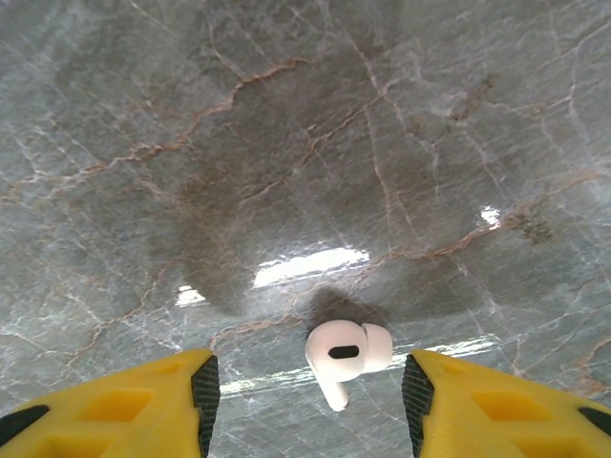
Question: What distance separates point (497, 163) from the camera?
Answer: 3.2 inches

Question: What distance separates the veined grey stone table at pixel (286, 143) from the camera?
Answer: 3.1 inches

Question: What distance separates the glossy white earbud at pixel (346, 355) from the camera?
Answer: 3.7 inches

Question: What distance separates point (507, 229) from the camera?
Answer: 3.5 inches

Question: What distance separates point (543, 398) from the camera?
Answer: 2.6 inches

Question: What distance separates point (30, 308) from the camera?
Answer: 4.1 inches

